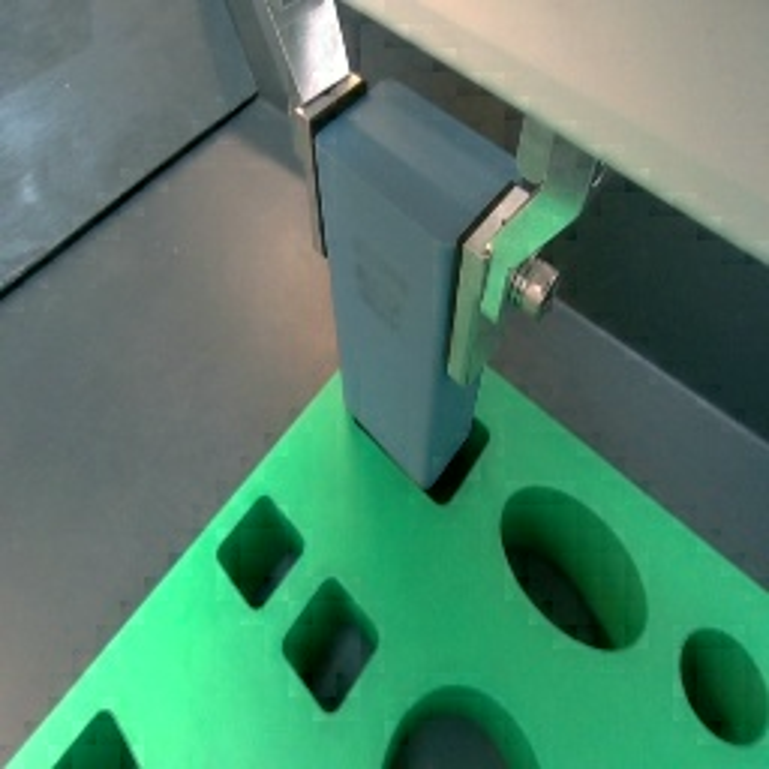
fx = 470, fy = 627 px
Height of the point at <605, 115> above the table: 18.0 centimetres
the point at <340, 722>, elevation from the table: 4.9 centimetres
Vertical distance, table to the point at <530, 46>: 18.4 centimetres
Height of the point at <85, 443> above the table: 0.0 centimetres
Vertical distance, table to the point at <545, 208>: 15.1 centimetres
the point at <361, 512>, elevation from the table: 4.9 centimetres
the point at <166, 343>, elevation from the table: 0.0 centimetres
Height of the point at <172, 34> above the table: 4.5 centimetres
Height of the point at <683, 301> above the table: 3.6 centimetres
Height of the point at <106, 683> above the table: 4.9 centimetres
